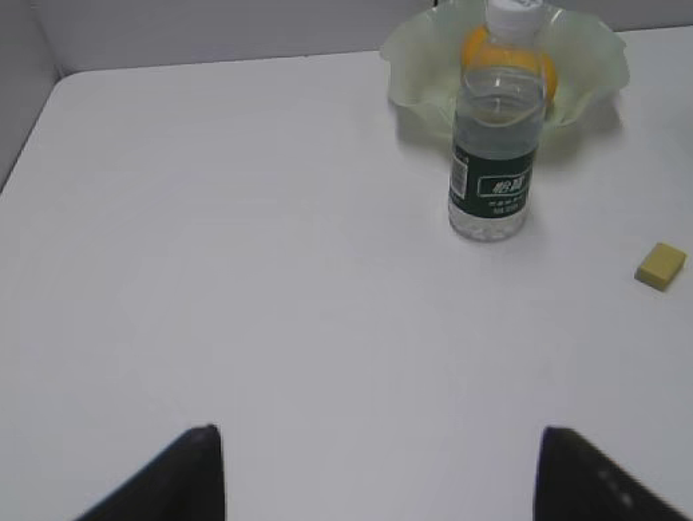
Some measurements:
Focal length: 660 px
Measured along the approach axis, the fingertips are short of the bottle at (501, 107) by 33 centimetres.
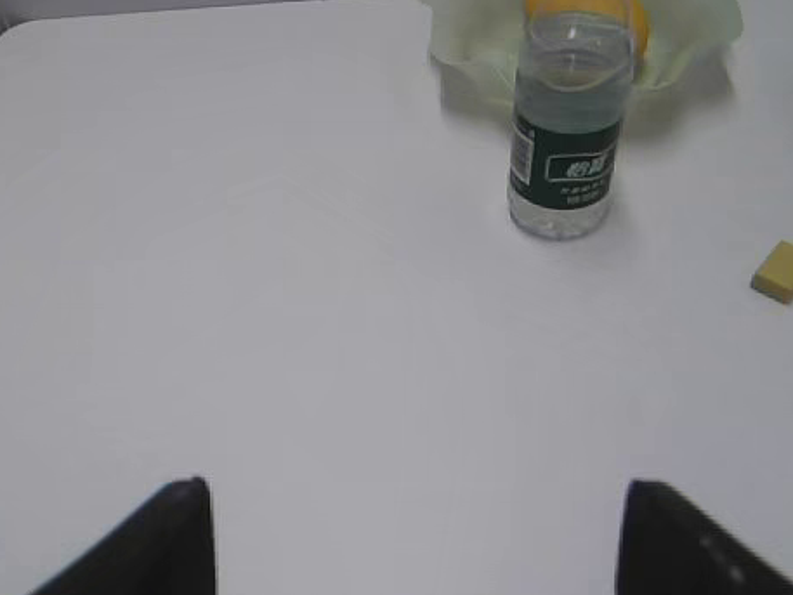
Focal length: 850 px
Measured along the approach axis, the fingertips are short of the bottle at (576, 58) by 33 centimetres.
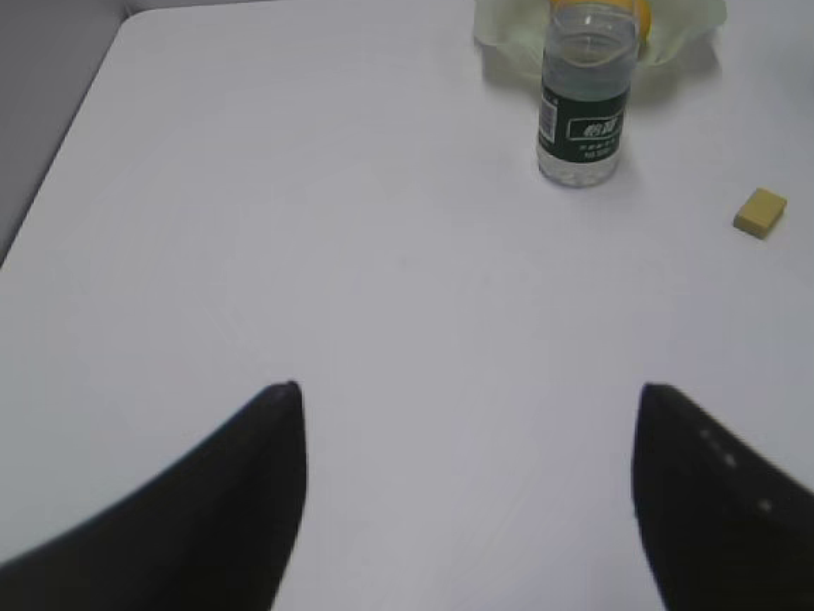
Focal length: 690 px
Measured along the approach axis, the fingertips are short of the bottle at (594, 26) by 33 centimetres.
